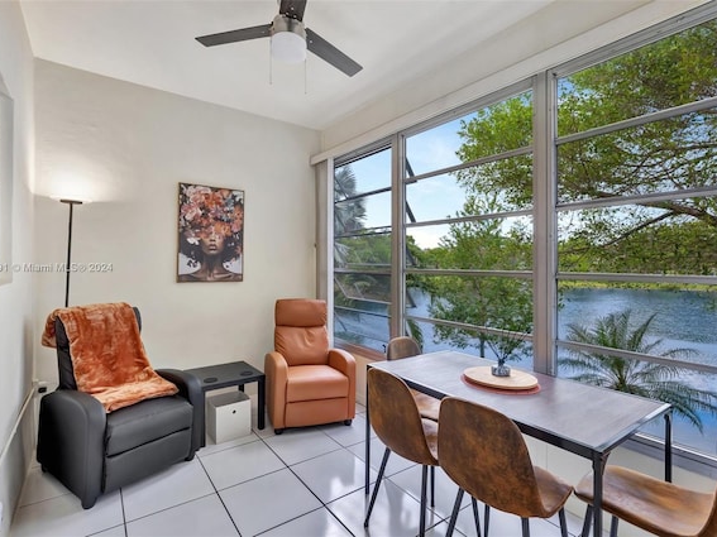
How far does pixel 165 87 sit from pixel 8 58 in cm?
141

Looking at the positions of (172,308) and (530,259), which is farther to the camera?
(172,308)

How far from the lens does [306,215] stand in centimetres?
422

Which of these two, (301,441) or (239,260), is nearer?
(301,441)

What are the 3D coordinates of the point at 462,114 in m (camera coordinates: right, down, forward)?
(0.80, -1.20, 2.80)

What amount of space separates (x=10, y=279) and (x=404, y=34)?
2.83 metres

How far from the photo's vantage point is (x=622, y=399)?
66.2 inches

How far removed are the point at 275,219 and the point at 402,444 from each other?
2.90 meters

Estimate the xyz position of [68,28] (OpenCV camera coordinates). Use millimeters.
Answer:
(-1972, -1635, 2427)

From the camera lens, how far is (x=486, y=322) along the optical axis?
8.64ft

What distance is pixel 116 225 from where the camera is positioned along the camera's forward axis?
10.2ft

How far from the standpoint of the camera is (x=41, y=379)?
9.17 feet

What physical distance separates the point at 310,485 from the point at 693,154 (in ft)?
9.15

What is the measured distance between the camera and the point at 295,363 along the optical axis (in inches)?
136

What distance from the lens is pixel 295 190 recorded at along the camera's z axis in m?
4.13

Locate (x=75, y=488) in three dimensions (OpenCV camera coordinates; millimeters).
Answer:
(-1651, 1282, 2079)

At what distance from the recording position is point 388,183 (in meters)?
3.49

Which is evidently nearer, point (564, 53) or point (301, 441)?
point (564, 53)

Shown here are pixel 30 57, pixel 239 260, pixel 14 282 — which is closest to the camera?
pixel 14 282

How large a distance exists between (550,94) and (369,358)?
2.67 meters

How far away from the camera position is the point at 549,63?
216cm

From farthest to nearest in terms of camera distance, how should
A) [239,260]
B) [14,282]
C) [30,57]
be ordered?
[239,260]
[30,57]
[14,282]

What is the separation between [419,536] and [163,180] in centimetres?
339
